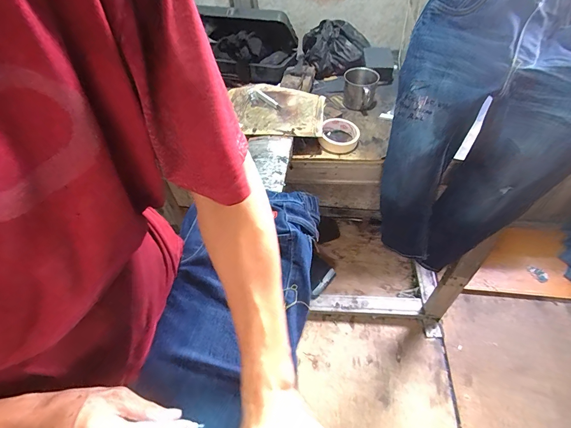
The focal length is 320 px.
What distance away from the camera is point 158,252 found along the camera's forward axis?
44.1 cm

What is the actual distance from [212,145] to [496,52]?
1.700 ft

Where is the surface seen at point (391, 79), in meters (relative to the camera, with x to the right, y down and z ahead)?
(0.296, -0.375, 0.883)

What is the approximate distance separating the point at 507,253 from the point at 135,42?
1709 mm

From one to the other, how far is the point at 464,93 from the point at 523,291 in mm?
1171

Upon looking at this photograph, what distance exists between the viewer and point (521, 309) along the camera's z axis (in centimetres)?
128.7

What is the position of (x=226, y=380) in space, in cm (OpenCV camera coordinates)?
(-7.2, 20.6, 39.1)

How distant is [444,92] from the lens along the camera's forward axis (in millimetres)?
545

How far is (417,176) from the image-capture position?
655mm

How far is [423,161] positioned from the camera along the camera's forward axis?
2.059 ft

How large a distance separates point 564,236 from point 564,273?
7.11 inches

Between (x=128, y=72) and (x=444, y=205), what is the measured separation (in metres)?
0.73

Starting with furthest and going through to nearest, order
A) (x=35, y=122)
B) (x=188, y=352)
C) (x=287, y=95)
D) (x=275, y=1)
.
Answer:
(x=275, y=1)
(x=287, y=95)
(x=188, y=352)
(x=35, y=122)

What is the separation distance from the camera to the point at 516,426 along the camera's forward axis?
1051 mm

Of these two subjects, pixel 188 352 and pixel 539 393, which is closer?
pixel 188 352

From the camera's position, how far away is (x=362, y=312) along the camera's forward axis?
1.30 meters

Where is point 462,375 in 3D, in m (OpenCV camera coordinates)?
(0.649, 0.595, 1.163)

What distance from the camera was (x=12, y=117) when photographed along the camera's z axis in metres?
0.18

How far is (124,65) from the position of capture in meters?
0.21

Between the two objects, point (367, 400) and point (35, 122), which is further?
point (367, 400)

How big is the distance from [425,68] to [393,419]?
111.1 centimetres

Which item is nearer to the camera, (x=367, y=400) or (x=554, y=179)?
(x=554, y=179)

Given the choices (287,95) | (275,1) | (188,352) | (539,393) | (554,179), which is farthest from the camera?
(539,393)
